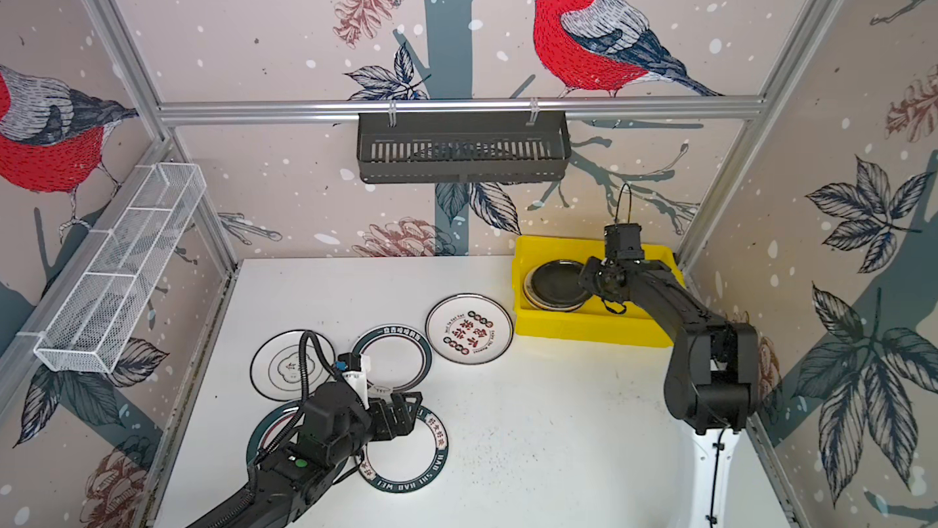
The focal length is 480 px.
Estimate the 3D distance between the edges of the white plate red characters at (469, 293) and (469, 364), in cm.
17.8
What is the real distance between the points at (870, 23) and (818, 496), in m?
0.78
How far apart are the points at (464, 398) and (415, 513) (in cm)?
24.5
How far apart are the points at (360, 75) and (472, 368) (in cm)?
64.6
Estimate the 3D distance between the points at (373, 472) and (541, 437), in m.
0.33
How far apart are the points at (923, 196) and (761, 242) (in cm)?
34.8
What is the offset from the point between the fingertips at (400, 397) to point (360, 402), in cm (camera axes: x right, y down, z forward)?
-5.9, -0.6, -7.2
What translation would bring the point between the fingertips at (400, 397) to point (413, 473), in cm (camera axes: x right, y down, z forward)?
2.2, 14.5, 2.9
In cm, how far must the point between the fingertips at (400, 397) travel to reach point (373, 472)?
15.4
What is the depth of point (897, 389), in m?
0.68
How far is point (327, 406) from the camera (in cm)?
63.8
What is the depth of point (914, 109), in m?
0.66
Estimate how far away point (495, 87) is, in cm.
96.4
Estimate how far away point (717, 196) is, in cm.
111.8
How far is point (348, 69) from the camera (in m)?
0.94
